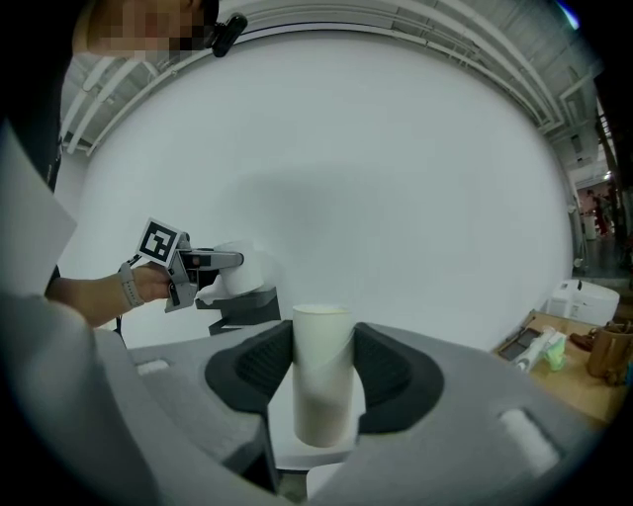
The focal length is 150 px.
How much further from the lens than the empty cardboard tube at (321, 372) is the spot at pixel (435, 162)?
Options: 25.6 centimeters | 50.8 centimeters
25.6 centimeters
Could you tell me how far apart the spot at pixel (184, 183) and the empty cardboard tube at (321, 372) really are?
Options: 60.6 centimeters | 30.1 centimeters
60.6 centimeters
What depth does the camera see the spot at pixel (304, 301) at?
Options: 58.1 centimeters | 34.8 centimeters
34.8 centimeters
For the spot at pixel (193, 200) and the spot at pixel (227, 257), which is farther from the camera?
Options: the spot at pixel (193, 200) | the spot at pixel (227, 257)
the spot at pixel (193, 200)
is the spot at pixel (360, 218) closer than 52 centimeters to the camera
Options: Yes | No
Yes
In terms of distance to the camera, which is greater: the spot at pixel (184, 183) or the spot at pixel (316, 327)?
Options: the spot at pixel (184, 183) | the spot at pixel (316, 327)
the spot at pixel (184, 183)
